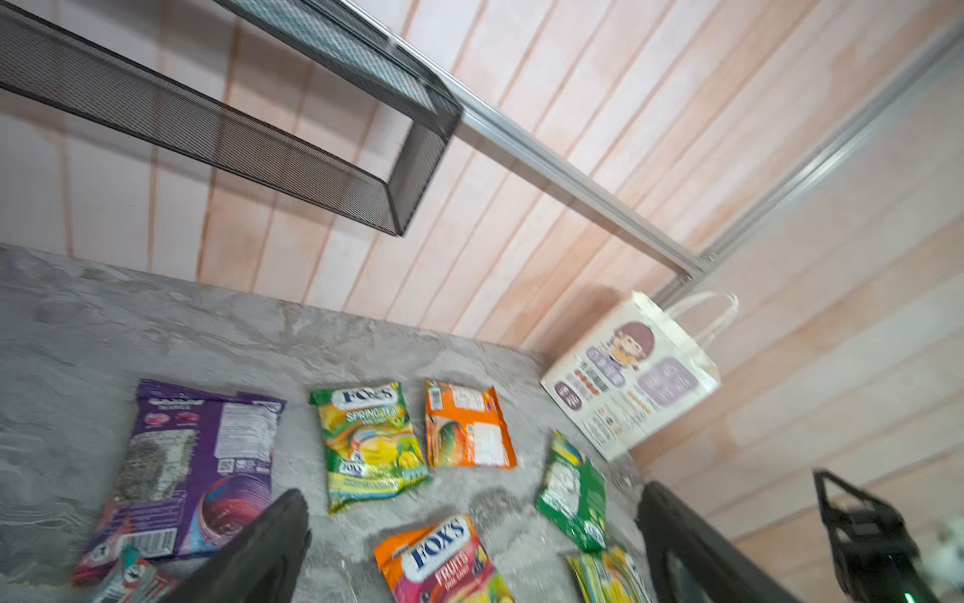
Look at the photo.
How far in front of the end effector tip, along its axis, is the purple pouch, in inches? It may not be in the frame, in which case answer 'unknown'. The purple pouch: 6.2 inches.
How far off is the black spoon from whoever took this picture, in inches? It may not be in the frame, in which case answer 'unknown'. unknown
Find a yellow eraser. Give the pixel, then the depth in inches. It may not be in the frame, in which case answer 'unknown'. unknown
